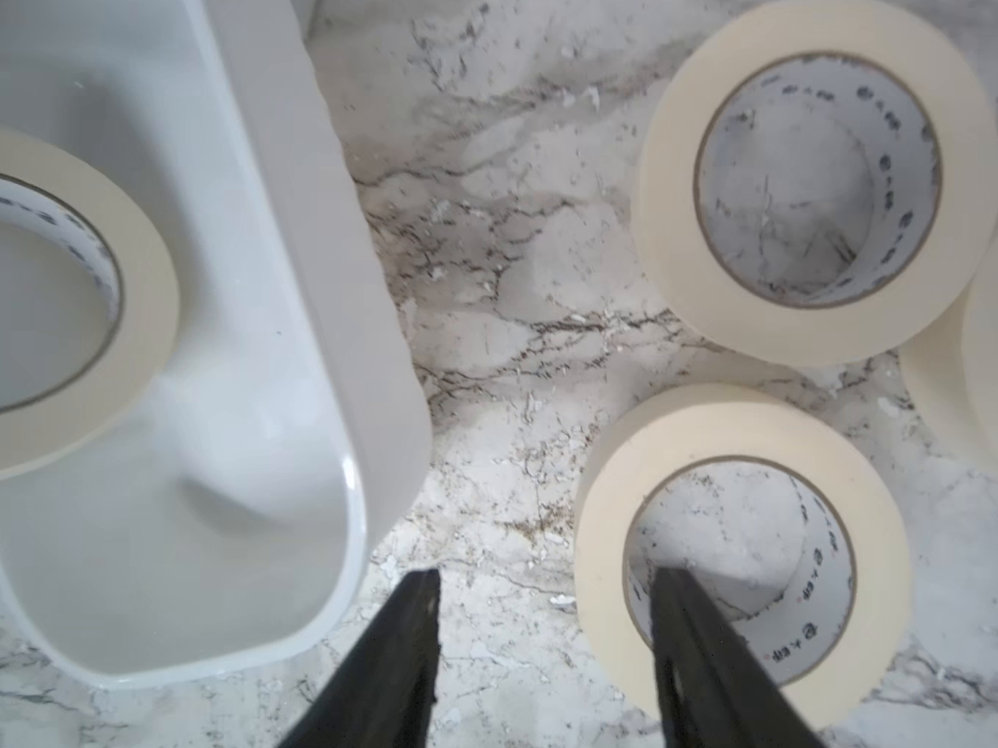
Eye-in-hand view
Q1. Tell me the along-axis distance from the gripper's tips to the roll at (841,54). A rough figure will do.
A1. 12 cm

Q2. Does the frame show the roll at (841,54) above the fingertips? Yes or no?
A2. yes

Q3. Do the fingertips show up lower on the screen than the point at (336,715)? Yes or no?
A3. no

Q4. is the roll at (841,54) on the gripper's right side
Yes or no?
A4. yes

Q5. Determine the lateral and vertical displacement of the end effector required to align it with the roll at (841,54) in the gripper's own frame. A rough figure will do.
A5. right by 10 cm and up by 9 cm

